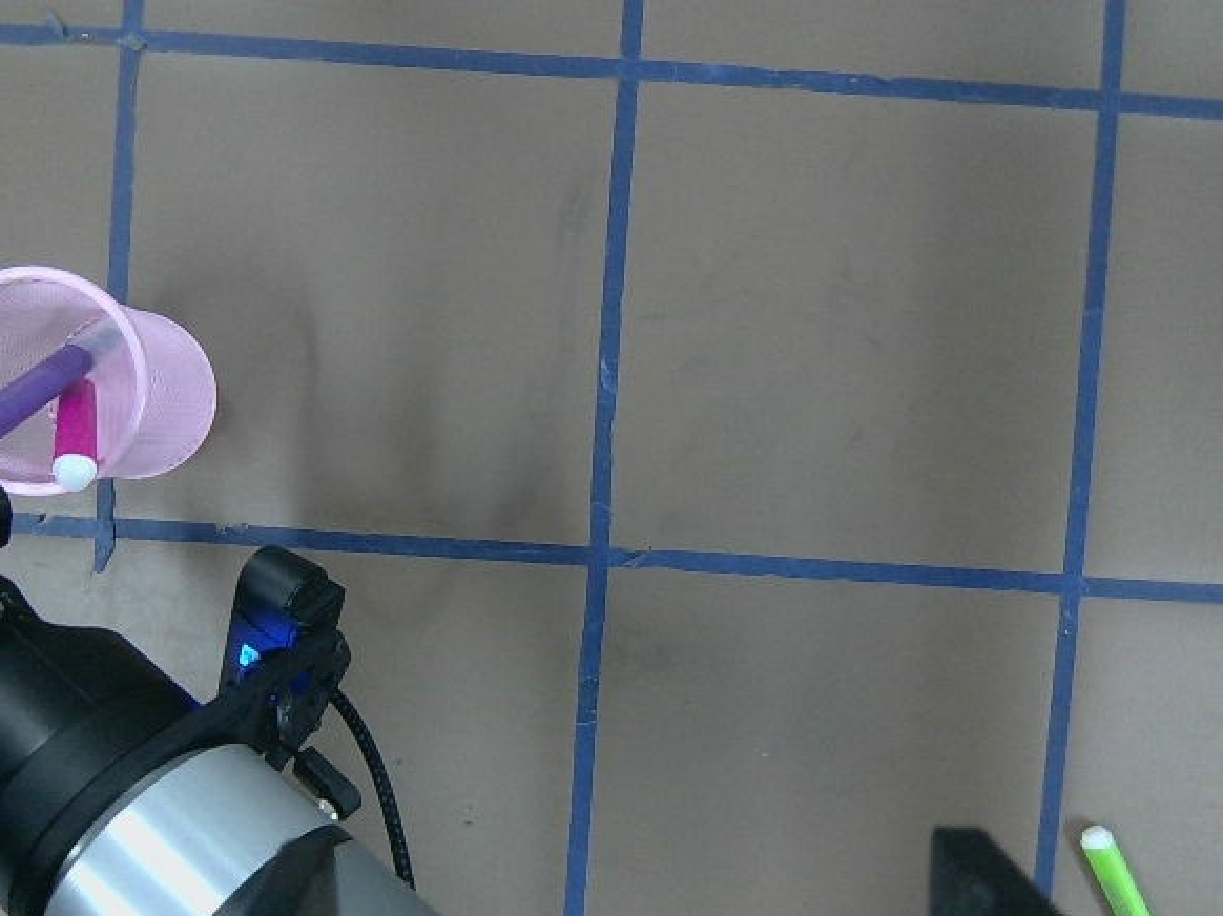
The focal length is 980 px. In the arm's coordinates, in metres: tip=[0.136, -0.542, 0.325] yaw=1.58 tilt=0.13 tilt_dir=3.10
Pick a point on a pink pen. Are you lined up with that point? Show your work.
Pink pen: at (76, 410)
Going straight down, the gripper lands at: (578, 630)
Offset right in the image ≈ -0.205 m
Offset up in the image ≈ 0.104 m
Image right, in the arm's axes = (cos(yaw), sin(yaw)) = (cos(1.58), sin(1.58)) = (-0.009, 1.000)
Image up, in the arm's axes = (-sin(yaw), cos(yaw)) = (-1.000, -0.009)
Move = offset right × image right + offset up × image up = -0.205 × (-0.009, 1.000) + 0.104 × (-1.000, -0.009) = (-0.102, -0.206) m
New position = tip + move = (0.136, -0.542) + (-0.102, -0.206) = (0.034, -0.748) m
Distance to move = √((-0.102)² + (-0.206)²) = 0.230 m
Lined up (within 0.02 m)? 0.230 ≥ 0.02, so no
